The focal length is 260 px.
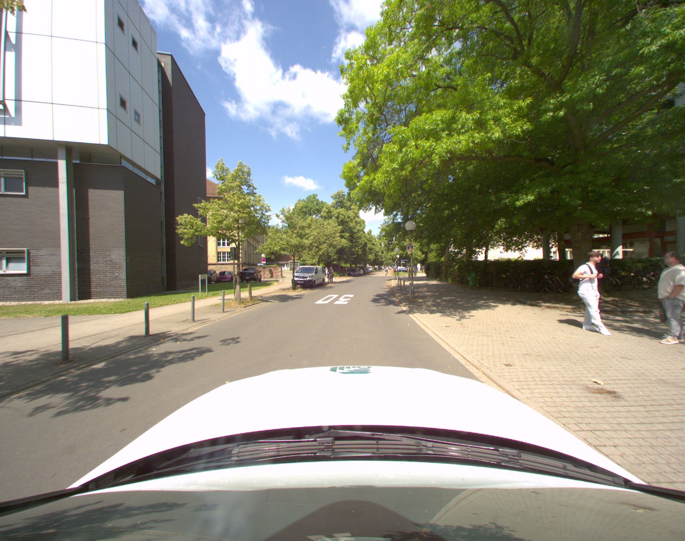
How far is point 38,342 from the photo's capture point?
220 inches

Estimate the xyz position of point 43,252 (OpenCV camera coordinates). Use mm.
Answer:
(-15152, -787, 12787)

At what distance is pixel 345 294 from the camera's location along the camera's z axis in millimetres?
15317

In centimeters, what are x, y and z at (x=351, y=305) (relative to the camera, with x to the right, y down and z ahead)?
(16, 150, 1062)

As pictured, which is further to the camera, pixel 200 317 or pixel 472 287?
pixel 472 287

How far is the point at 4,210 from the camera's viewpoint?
1248 cm

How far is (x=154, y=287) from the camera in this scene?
16.4 metres

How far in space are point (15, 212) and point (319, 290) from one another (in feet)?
53.3

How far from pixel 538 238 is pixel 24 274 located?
5550cm

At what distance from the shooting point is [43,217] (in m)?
12.8

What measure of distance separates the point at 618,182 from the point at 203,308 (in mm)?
14717

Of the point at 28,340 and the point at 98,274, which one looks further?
the point at 98,274

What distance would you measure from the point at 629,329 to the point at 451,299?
588 cm

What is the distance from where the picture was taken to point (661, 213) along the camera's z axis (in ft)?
28.7

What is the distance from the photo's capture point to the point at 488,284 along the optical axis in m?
16.8

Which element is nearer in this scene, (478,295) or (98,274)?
(478,295)

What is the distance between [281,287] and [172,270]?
8.13 m

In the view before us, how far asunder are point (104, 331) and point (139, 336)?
4.66 ft

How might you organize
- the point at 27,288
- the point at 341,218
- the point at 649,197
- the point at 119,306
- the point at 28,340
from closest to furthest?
the point at 28,340
the point at 649,197
the point at 119,306
the point at 27,288
the point at 341,218

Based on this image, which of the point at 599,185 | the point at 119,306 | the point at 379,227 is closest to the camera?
the point at 599,185

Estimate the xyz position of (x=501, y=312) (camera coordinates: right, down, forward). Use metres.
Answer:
(4.80, 1.34, 7.96)

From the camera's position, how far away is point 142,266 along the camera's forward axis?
49.6 ft

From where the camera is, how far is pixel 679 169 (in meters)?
6.60
